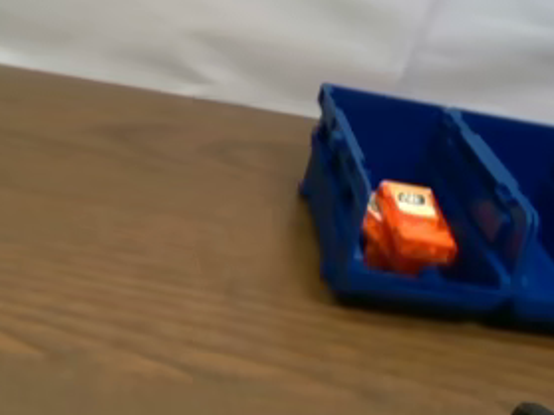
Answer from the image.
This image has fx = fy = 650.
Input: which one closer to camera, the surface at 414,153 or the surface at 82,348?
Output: the surface at 82,348
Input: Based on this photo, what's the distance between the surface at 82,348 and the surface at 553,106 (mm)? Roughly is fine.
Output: approximately 507 millimetres
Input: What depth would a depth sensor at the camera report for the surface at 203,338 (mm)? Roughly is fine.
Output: approximately 344 millimetres
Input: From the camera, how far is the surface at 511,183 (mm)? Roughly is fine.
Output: approximately 402 millimetres
